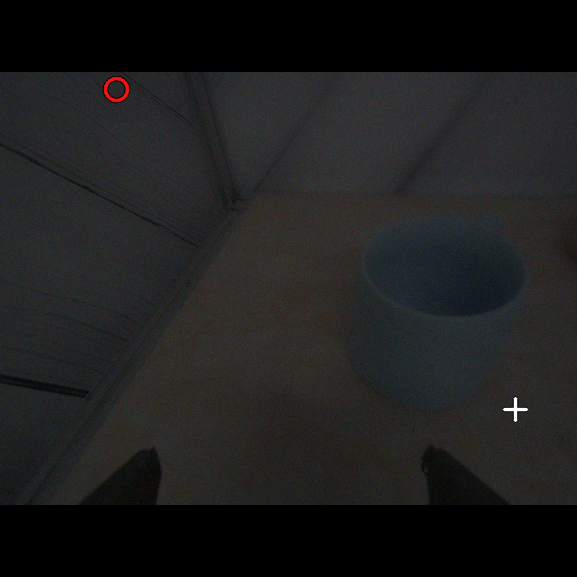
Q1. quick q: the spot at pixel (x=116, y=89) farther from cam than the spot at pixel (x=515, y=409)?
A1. Yes

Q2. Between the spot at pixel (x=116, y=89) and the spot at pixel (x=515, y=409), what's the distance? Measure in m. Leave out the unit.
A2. 0.444

